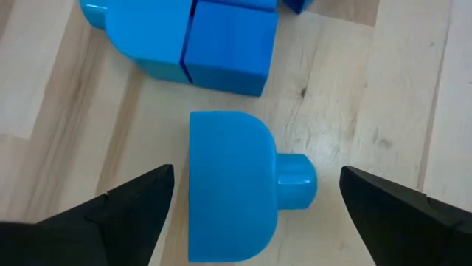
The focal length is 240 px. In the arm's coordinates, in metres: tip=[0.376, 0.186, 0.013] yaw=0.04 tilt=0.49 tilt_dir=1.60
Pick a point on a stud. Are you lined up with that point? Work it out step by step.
Stud: pixel (230, 187)
Going straight down, the gripper lands at: (259, 175)
Error right in the image ~ -0.012 m
Error up in the image ~ -0.005 m
Image right, in the arm's axes = (cos(yaw), sin(yaw)) = (cos(0.04), sin(0.04)) = (0.999, 0.040)
Image up, in the arm's axes = (-sin(yaw), cos(yaw)) = (-0.040, 0.999)
Move = error right * image right + error up * image up = -0.012 * (0.999, 0.040) + (-0.005) * (-0.040, 0.999) = (-0.012, -0.005) m
Target = tip + move = (0.376, 0.186) + (-0.012, -0.005) = (0.364, 0.181) m
Distance to move = sqrt((-0.012)**2 + (-0.005)**2) = 0.013 m
Lined up (within 0.02 m)? 0.013 < 0.02, so yes
